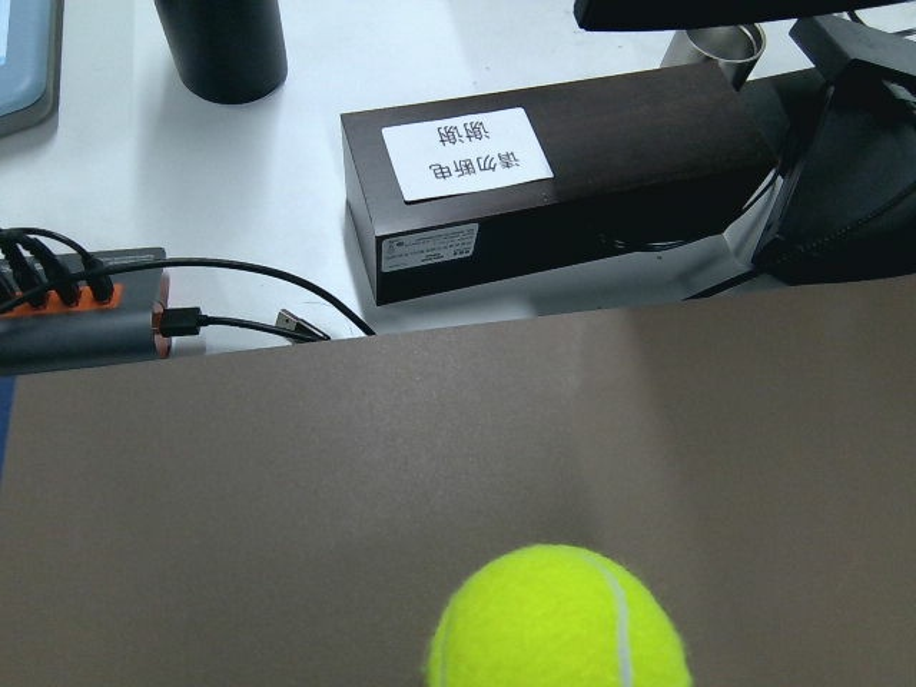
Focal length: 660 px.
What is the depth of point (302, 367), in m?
0.248
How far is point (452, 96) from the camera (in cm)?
46.0
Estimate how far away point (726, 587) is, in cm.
22.8
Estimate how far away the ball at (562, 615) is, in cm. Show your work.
Actual span ≈ 6.1 cm
Edges: (441, 615), (667, 615)
Span in the image = 667 − 441 = 226 px
Depth = focal length × actual span ÷ span in the image = 660 × 6.1 ÷ 226 = 17.8 cm
